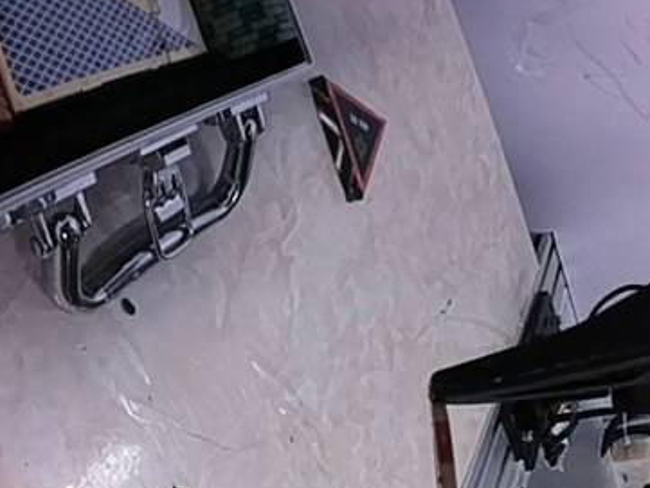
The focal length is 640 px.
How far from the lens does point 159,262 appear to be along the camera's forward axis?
22.4 centimetres

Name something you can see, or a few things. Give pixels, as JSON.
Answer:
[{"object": "red poker chip", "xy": [449, 483]}]

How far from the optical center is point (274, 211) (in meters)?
0.29

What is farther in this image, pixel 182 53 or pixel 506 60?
pixel 506 60

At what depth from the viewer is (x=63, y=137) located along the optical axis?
0.534 ft

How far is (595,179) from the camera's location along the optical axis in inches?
25.98

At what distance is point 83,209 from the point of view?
0.545ft

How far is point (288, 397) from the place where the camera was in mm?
270

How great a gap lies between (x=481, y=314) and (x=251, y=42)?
31.9 centimetres

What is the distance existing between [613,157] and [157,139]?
22.96 inches

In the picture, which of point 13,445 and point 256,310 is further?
point 256,310

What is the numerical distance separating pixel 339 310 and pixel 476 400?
18.4 centimetres

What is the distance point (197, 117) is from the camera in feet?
0.67

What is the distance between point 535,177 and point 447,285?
1.033 ft

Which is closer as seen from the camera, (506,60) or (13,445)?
(13,445)

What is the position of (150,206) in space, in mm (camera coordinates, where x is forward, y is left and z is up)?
(199, 56, 12)

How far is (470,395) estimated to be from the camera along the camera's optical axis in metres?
0.13

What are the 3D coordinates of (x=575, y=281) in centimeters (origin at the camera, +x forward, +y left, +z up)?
(72.3, -29.9, -4.8)
